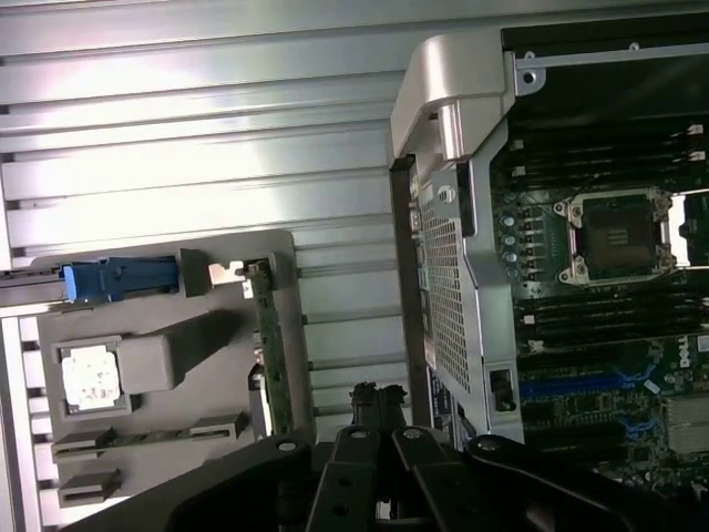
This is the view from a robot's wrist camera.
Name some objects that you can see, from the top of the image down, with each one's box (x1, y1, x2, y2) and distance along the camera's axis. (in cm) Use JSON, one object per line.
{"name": "open computer chassis", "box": [391, 16, 709, 494], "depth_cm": 34.8}
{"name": "black RAM slot", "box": [511, 116, 709, 150], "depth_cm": 34.8}
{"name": "green circuit board", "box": [493, 117, 709, 495], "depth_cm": 35.0}
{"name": "black RAM slot", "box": [508, 137, 699, 166], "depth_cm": 34.6}
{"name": "black RAM slot", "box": [523, 152, 688, 181], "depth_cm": 34.8}
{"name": "black RAM slot", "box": [510, 164, 692, 192], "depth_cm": 34.9}
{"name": "gray foam tray", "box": [33, 231, 315, 497], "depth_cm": 36.3}
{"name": "blue plastic tool", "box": [61, 257, 179, 303], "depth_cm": 22.6}
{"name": "green circuit board", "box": [246, 260, 295, 434], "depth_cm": 29.5}
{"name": "black RAM slot", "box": [520, 282, 703, 313], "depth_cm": 35.2}
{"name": "black RAM slot", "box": [520, 297, 701, 321], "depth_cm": 35.2}
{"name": "black RAM slot", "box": [535, 303, 705, 327], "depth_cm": 35.1}
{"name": "black RAM slot", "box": [522, 313, 702, 337], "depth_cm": 35.2}
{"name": "black RAM slot", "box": [520, 317, 701, 349], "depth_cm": 35.0}

